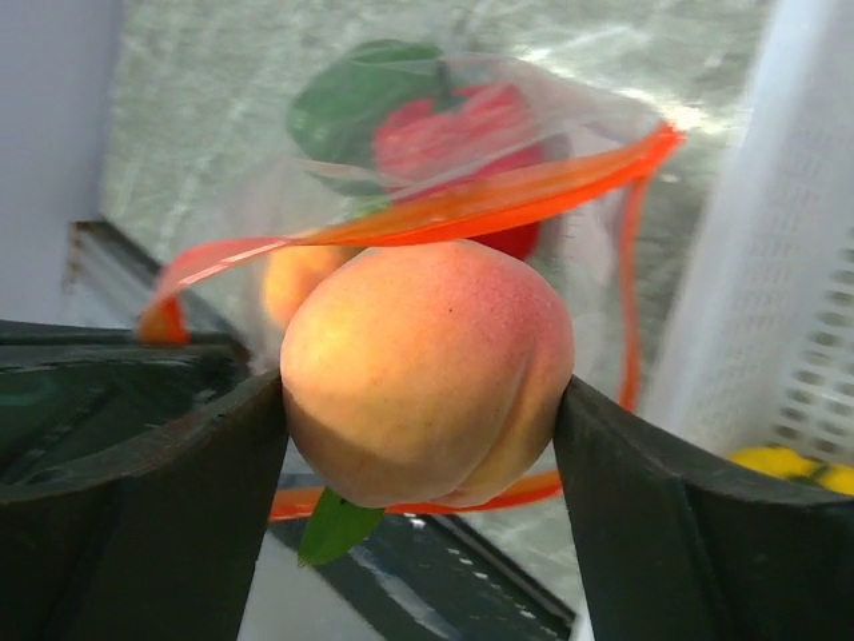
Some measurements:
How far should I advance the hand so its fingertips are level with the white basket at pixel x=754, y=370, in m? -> 0.042 meters
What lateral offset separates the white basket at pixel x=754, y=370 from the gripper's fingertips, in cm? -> right 13.7 centimeters
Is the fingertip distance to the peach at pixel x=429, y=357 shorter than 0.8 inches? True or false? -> false
